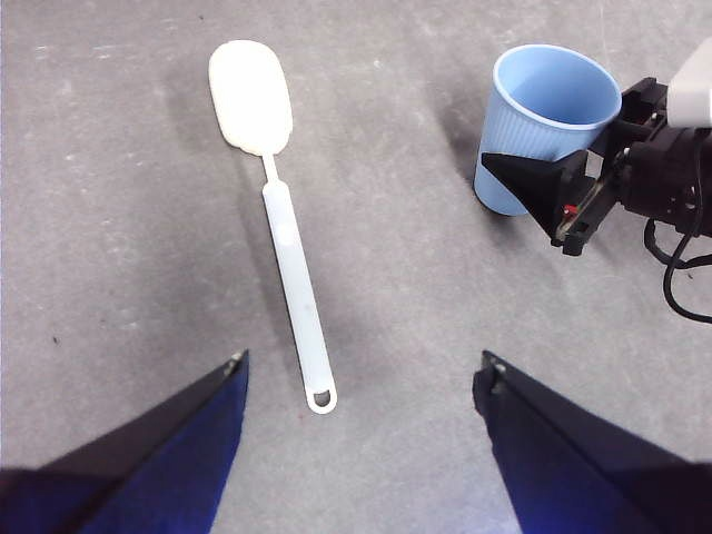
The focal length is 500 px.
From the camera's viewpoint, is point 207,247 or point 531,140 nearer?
point 531,140

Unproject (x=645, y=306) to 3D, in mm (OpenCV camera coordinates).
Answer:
(226, 31, 408)

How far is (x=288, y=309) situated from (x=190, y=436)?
25.1cm

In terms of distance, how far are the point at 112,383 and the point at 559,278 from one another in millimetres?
327

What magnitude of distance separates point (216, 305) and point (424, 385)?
15.1 cm

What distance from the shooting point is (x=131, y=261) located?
13.45 inches

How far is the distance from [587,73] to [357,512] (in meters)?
0.33

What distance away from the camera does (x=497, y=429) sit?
0.384 ft

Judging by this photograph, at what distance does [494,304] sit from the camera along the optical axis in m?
0.38

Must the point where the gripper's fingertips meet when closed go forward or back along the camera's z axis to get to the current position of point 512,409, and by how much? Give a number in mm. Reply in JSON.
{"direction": "back", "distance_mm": 25}

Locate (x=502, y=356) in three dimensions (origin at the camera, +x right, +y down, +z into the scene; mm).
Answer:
(99, 64, 365)

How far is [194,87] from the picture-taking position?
1.356ft

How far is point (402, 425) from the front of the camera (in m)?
0.33

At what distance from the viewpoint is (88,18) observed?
0.42m

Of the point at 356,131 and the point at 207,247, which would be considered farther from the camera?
the point at 356,131

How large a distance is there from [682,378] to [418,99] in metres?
0.31

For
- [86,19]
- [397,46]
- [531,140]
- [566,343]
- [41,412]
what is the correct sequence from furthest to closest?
1. [397,46]
2. [86,19]
3. [566,343]
4. [531,140]
5. [41,412]

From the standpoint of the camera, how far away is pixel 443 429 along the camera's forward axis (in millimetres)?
334

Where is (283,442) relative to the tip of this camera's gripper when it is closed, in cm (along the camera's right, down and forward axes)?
(-5.0, 8.0, 17.9)

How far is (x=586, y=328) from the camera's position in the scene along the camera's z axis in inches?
15.31

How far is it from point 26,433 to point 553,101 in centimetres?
40.6

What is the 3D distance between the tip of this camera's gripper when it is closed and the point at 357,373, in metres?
0.21

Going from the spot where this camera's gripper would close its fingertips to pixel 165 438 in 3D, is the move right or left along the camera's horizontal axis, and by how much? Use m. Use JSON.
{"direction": "left", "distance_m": 0.034}

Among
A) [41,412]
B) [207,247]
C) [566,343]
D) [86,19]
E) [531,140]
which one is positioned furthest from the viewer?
[86,19]

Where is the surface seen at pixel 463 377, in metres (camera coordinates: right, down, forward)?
(0.069, 0.077, 0.352)

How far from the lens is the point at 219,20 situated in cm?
44.9

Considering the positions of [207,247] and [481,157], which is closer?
[207,247]
